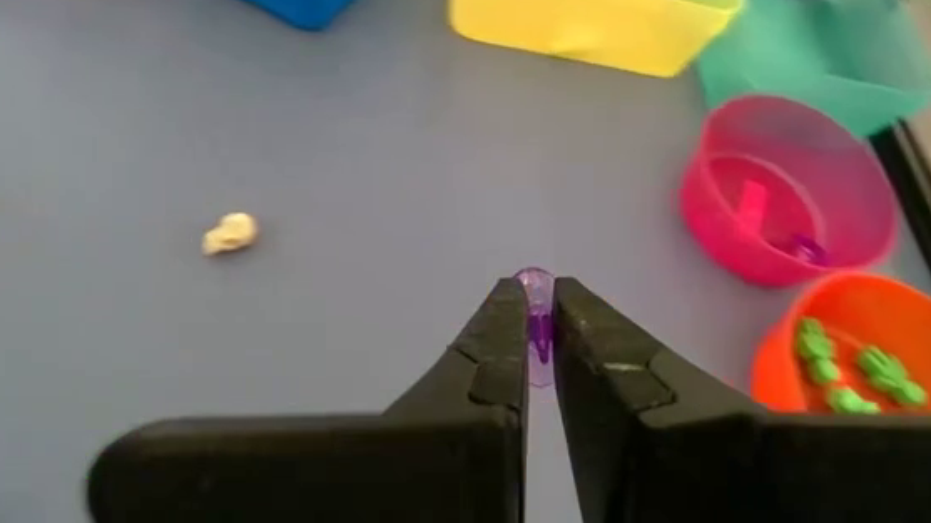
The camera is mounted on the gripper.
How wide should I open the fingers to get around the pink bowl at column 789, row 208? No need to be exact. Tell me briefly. Probably around 11 cm.
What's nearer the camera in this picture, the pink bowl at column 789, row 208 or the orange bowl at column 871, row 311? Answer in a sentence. The orange bowl is nearer the lens.
